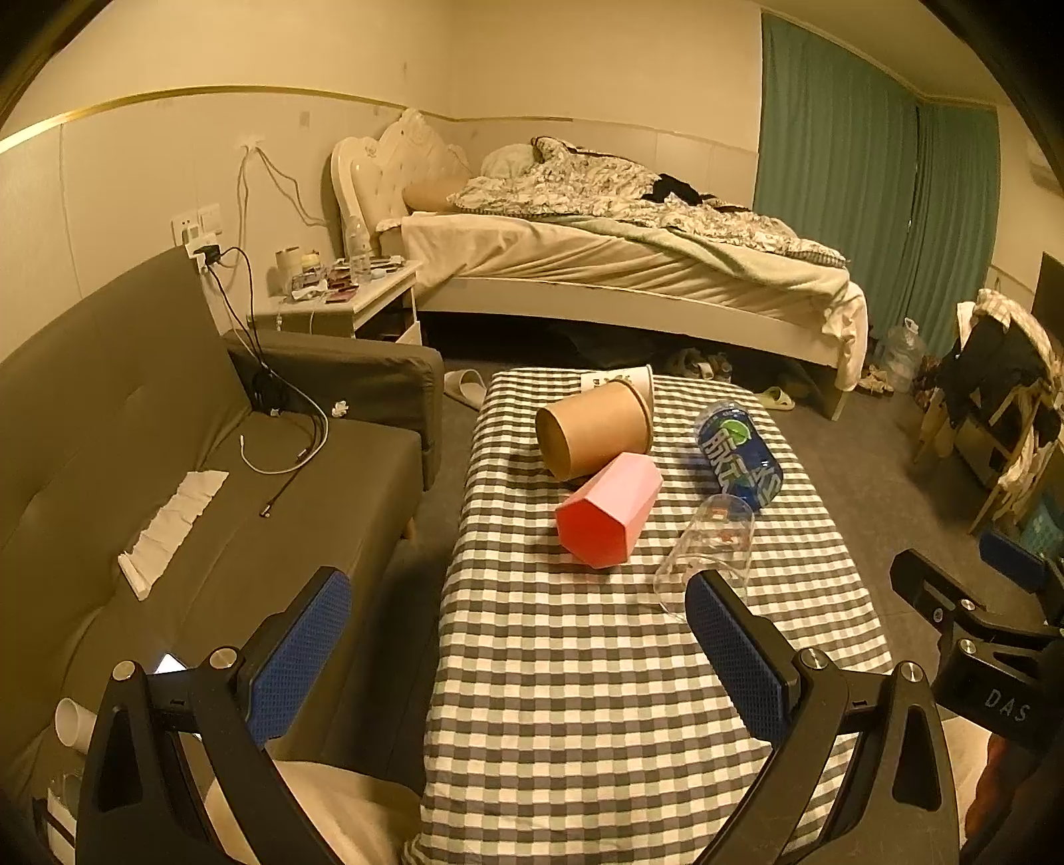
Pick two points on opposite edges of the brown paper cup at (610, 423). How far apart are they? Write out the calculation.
Physical size ≈ 11.2 cm
Opposite edges: (540, 449), (649, 409)
Size in pixels = √((649 - 540)² + (449 - 409)²) = 116 px
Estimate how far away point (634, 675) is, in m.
0.250
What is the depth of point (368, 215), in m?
1.268
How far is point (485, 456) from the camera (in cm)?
41.9
